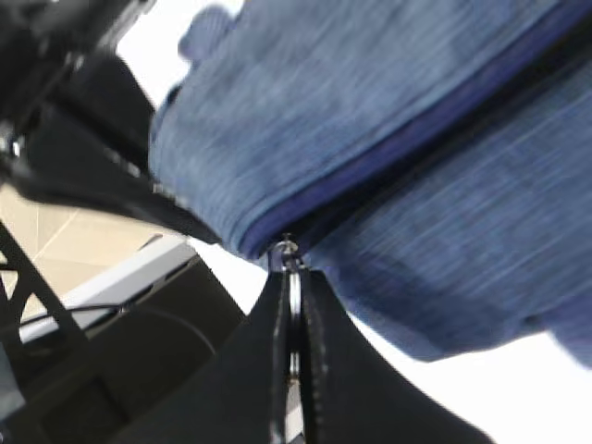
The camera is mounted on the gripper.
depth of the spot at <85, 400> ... 0.558 m
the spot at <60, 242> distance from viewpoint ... 1.459 m
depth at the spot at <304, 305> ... 0.098 m
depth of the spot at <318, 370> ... 0.074 m
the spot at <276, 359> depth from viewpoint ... 0.078 m
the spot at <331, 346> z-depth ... 0.081 m
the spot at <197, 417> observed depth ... 0.061 m
